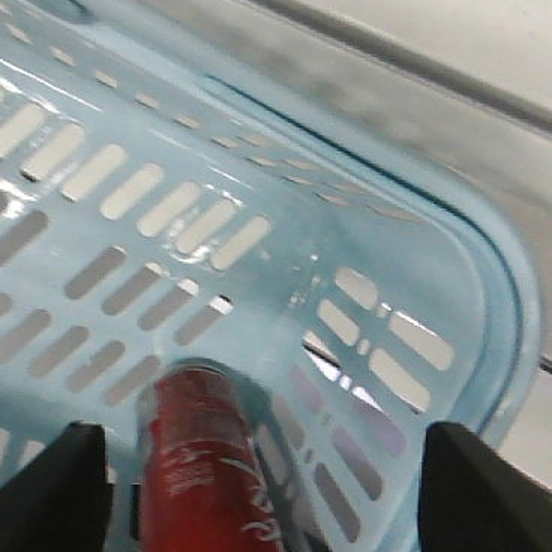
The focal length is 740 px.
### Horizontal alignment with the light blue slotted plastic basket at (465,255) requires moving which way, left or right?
Right.

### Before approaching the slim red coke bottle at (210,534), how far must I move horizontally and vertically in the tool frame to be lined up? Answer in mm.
Shift 17 millimetres to the left and 100 millimetres down.

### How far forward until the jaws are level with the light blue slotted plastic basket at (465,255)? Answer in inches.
Something like 3.6 inches.

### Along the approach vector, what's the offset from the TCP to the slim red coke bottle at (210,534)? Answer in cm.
Around 10.9 centimetres forward.

